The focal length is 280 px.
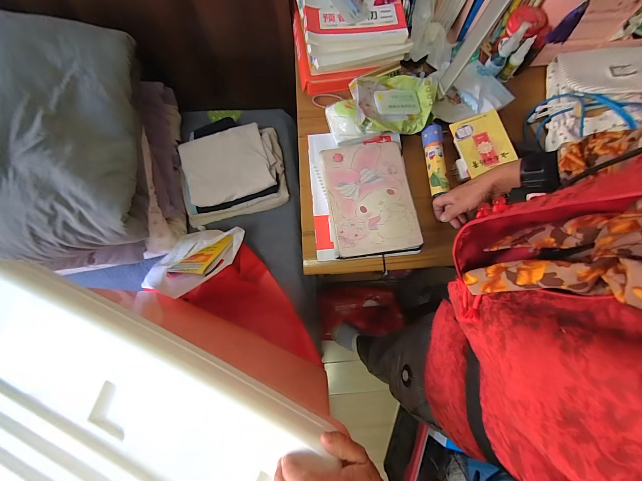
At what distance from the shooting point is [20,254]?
537 millimetres

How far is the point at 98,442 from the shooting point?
1.200 ft

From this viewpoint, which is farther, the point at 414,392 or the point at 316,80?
the point at 316,80

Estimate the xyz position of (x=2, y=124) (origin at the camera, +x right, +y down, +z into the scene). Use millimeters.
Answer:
(-566, -207, 510)

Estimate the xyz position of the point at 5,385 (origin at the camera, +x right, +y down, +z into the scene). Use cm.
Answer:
(-42.9, 19.8, 39.2)

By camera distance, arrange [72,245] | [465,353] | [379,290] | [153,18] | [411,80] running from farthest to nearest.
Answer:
[379,290], [153,18], [411,80], [72,245], [465,353]

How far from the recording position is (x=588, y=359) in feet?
0.545

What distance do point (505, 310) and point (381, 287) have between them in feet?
2.961

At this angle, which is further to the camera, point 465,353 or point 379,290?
point 379,290

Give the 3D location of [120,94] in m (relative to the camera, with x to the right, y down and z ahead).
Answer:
(-0.419, -0.307, 0.598)

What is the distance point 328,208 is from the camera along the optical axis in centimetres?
59.7

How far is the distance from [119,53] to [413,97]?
0.637 m

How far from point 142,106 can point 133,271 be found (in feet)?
1.546

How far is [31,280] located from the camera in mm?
392

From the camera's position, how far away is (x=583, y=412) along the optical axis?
161 millimetres

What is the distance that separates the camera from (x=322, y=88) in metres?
0.677

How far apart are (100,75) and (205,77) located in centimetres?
45.0

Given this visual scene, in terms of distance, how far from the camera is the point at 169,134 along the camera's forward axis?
34.17 inches

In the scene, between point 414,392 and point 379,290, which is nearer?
point 414,392

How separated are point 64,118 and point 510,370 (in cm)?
78.3

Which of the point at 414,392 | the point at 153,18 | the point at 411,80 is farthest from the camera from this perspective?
the point at 153,18

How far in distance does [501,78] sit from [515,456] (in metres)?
0.775

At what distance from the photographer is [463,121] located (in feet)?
2.020
